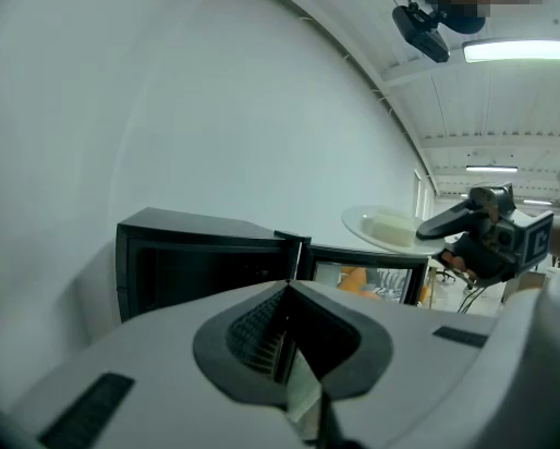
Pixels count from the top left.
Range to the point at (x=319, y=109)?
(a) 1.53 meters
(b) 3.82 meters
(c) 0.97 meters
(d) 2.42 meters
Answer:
(c) 0.97 meters
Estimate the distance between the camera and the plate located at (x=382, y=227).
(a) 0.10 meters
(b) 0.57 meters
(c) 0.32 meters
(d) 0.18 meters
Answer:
(d) 0.18 meters
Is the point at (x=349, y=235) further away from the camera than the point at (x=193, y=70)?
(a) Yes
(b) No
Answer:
(a) Yes
